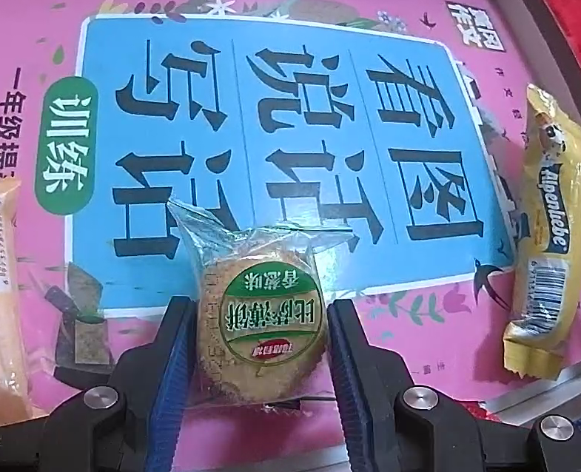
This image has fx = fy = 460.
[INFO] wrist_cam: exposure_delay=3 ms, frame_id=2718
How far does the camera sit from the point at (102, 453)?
69 mm
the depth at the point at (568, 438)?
65 mm
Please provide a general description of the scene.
A dark two-fingered gripper is positioned around a clear-wrapped biscuit with a green label. Beneath it is a pink printed surface with a blue panel bearing large Chinese characters. A yellow packet lies at the right, and part of an orange packet is visible at the left edge.
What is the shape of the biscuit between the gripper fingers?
Round and flat.
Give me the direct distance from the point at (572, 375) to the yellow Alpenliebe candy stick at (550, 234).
68 mm
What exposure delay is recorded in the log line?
The recorded exposure delay is 3 ms.
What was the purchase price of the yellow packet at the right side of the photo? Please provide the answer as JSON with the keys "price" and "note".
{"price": null, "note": "The purchase price cannot be determined from the photo."}
